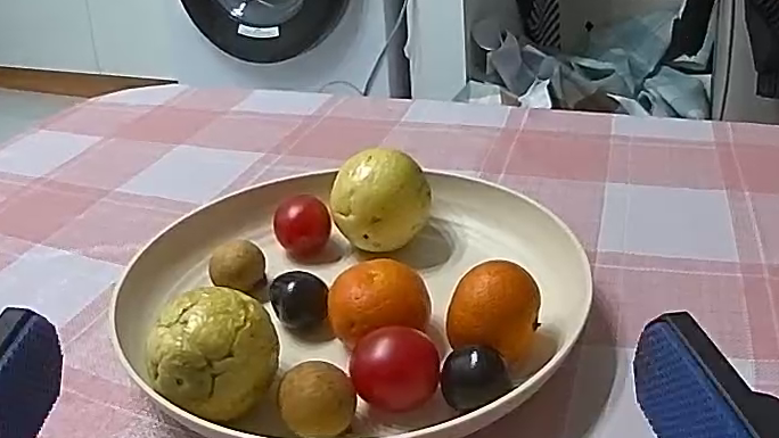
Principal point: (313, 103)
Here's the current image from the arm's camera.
Can you work out the 3D position of the soft tomatoes relative to the camera? Please use x forward, y left, z up and give the numbers in m.
(0.222, -0.015, -0.080)
